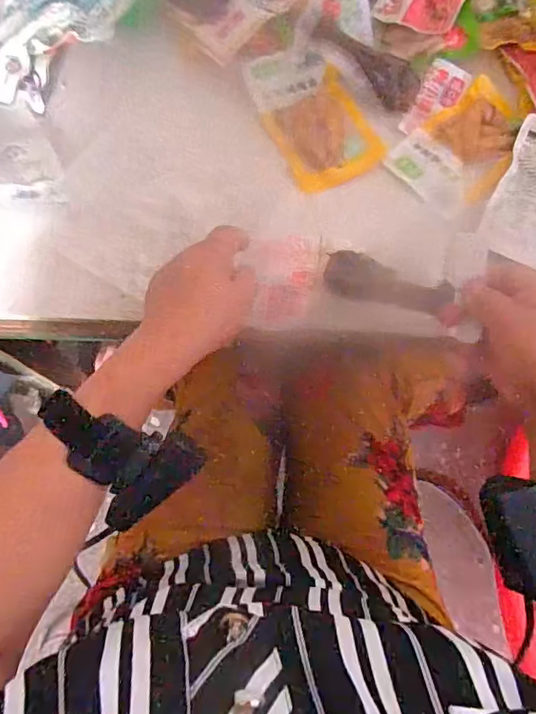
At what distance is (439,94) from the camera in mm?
449

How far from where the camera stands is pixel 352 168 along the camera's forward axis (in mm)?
434

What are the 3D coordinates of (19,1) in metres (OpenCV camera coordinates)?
(-0.230, -0.330, 0.468)

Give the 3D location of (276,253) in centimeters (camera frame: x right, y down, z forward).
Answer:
(0.7, -8.3, 40.8)

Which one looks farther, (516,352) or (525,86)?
(525,86)

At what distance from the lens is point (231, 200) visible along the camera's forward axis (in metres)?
0.43

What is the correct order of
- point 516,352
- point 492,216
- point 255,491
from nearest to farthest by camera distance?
1. point 516,352
2. point 492,216
3. point 255,491

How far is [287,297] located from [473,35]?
30.9 cm

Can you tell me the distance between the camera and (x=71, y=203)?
0.42m

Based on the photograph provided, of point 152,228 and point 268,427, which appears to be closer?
point 152,228

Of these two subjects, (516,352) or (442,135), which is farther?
(442,135)

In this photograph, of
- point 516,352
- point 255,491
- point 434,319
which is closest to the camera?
point 516,352

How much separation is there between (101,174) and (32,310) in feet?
0.42

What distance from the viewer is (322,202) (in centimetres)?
42.2

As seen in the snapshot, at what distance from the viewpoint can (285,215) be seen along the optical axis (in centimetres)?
41.7

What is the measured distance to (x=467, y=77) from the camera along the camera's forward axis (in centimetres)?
44.5

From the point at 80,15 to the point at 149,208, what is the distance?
192 millimetres

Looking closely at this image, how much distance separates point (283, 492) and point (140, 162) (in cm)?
31.3

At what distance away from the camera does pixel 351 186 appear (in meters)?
0.43

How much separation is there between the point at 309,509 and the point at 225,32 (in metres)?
0.43

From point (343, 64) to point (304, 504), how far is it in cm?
39.2

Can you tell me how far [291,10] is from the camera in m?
0.45

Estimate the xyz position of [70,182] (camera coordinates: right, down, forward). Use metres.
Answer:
(-0.164, -0.146, 0.426)
